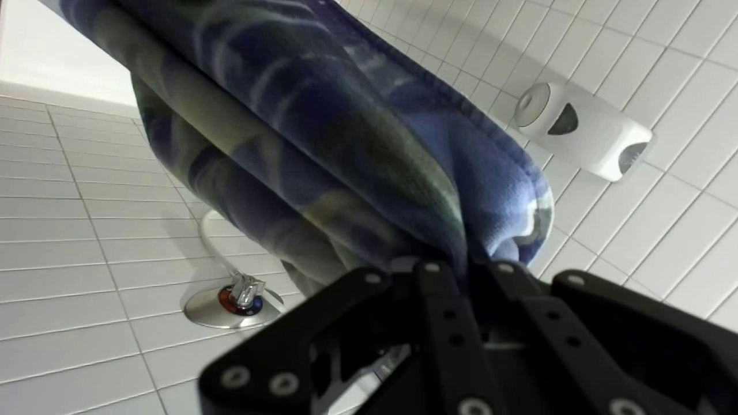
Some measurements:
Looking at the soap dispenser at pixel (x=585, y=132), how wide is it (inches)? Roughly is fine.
That'd be about 6 inches.
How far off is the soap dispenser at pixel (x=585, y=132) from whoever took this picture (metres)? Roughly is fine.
0.91 metres.
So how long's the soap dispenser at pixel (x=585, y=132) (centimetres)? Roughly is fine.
around 28 centimetres
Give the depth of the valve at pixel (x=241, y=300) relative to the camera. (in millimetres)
The camera is 837 millimetres from the valve at pixel (x=241, y=300).
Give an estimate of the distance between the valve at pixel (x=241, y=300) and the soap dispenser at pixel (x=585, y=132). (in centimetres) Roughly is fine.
Around 80 centimetres.
